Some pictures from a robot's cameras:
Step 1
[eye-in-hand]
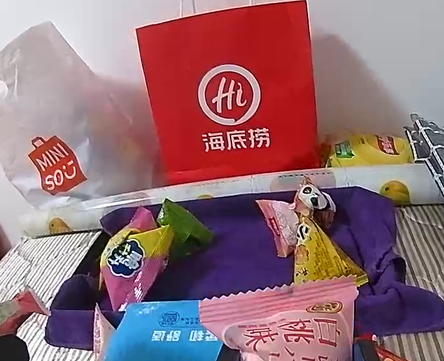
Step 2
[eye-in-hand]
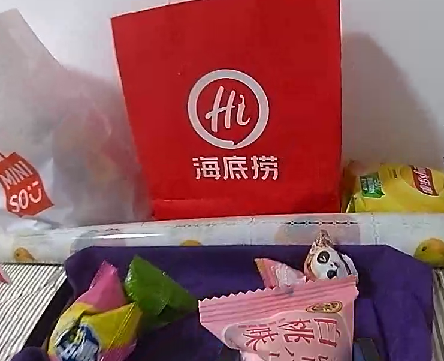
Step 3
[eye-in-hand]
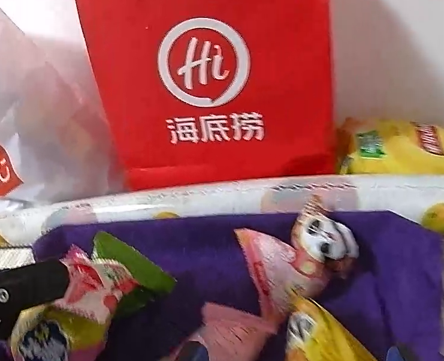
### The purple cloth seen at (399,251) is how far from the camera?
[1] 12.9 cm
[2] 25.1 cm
[2]

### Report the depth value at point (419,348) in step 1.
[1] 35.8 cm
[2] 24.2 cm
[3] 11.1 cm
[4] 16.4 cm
[2]

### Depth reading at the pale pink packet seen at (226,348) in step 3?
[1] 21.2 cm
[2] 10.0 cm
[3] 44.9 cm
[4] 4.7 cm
[1]

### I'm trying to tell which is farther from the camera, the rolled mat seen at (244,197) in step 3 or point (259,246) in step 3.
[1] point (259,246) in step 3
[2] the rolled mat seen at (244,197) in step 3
[2]

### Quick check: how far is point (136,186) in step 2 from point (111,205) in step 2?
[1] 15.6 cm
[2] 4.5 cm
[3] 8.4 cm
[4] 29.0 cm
[2]

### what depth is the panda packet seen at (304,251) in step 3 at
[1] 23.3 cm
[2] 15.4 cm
[1]

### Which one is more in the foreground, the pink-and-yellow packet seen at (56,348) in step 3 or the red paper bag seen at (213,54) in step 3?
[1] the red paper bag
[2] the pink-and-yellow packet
[2]

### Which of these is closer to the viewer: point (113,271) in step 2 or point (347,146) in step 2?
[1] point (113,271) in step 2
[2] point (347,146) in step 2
[1]

